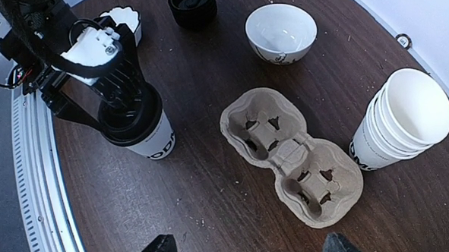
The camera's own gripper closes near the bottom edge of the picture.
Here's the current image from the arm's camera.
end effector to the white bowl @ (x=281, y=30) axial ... 407 millimetres.
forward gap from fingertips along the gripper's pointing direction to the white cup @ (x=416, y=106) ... 164 millimetres.
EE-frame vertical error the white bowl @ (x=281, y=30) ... Up: 43 millimetres.
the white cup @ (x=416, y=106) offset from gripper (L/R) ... Right: 188 millimetres.
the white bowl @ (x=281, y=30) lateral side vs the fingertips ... Right.
